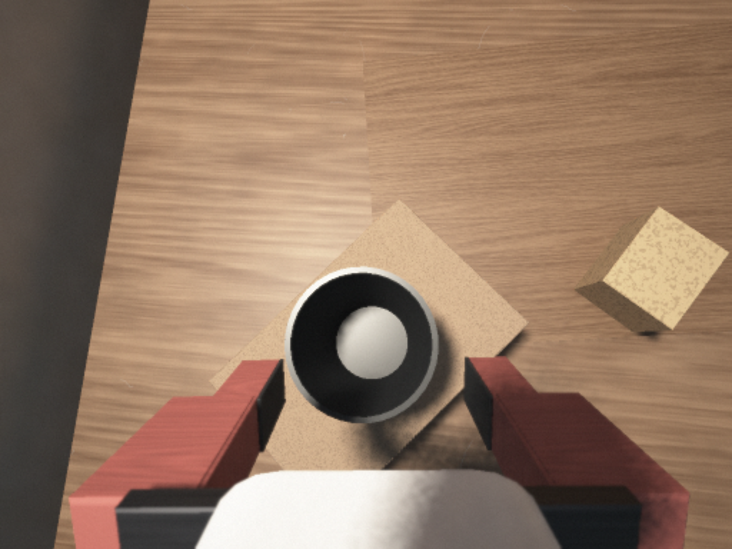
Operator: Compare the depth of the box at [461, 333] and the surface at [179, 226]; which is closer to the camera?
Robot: The box at [461, 333]
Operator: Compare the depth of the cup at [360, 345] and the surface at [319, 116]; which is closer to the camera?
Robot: The cup at [360, 345]
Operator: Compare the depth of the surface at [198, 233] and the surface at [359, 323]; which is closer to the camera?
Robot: The surface at [359, 323]
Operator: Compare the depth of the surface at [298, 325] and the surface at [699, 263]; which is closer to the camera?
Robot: The surface at [298, 325]
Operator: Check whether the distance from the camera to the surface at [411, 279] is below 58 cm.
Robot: Yes
